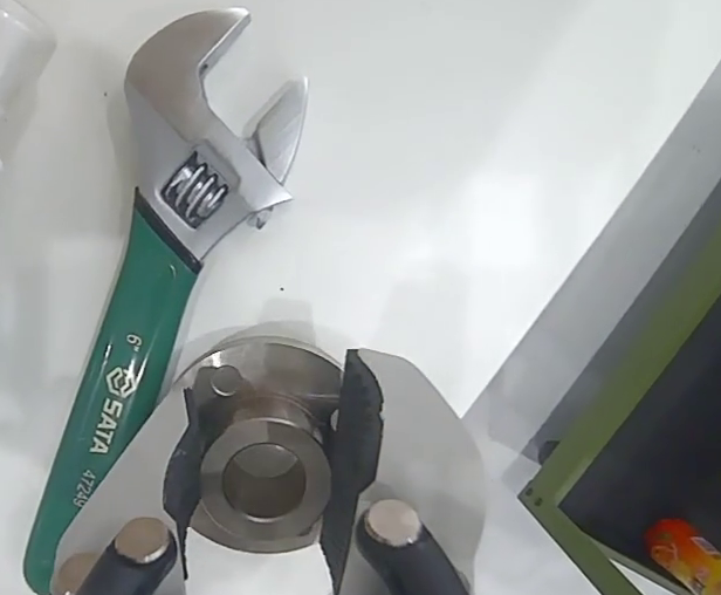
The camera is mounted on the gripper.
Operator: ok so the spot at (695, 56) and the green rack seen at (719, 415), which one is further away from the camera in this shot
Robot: the green rack seen at (719, 415)
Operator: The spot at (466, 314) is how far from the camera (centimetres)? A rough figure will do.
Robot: about 15 cm
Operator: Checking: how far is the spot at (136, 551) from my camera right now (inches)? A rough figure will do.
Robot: about 3 in
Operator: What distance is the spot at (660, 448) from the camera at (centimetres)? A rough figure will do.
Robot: about 73 cm
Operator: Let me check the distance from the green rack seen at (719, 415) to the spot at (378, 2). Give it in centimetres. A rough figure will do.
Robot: about 77 cm
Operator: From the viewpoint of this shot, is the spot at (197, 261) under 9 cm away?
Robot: no
